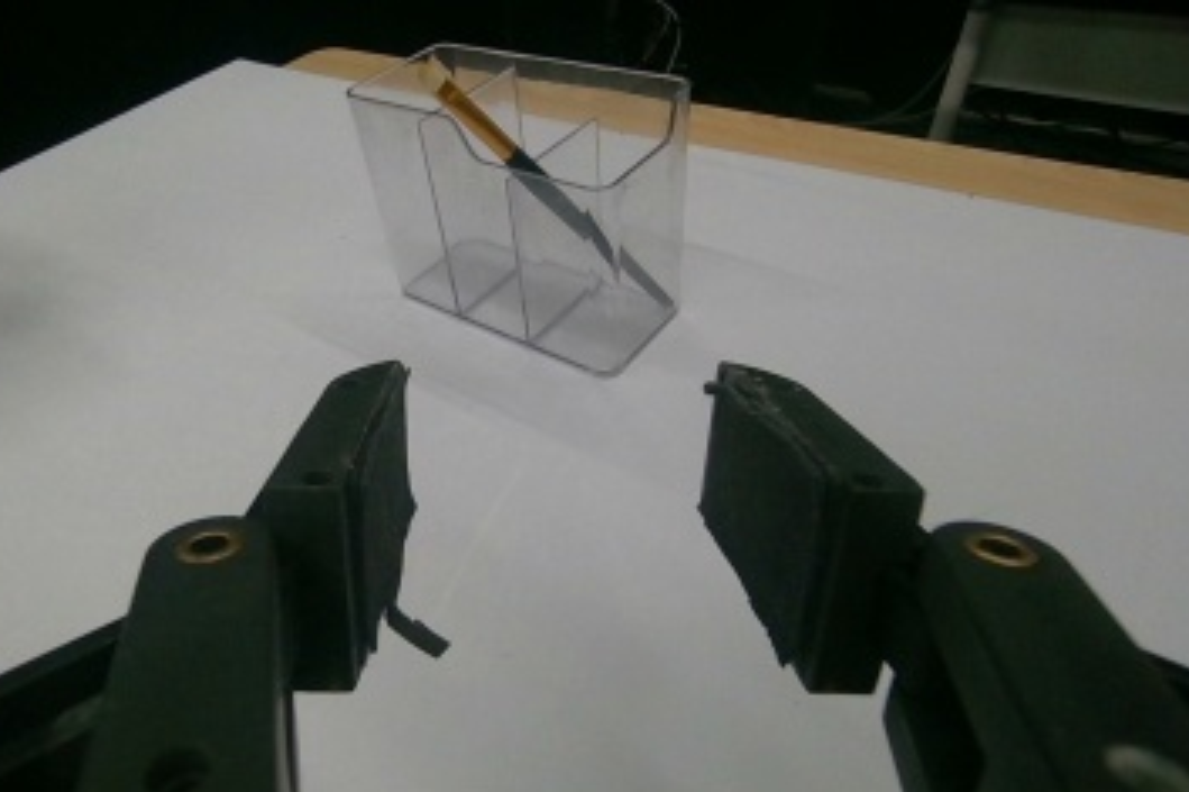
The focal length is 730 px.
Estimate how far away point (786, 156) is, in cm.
45.5
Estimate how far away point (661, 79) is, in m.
0.27
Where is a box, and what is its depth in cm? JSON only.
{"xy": [533, 244], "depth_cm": 27.6}
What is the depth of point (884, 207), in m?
0.36
